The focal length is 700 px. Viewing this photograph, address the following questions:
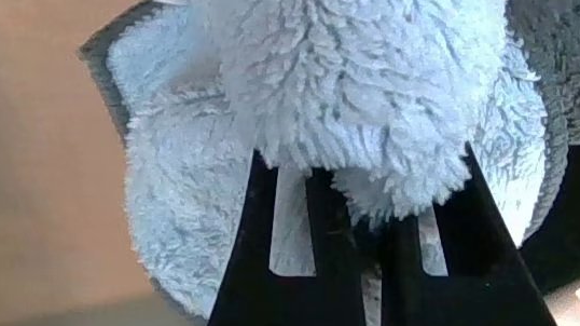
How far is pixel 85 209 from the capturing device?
480 mm

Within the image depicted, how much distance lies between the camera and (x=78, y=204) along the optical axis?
47.5 cm

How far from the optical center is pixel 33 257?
498 millimetres

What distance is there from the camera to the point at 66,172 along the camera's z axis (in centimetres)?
45.4

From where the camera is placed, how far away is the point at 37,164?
444 millimetres

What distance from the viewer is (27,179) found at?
17.71 inches

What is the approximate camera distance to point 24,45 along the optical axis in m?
0.385

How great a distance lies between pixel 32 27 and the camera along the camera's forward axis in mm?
379
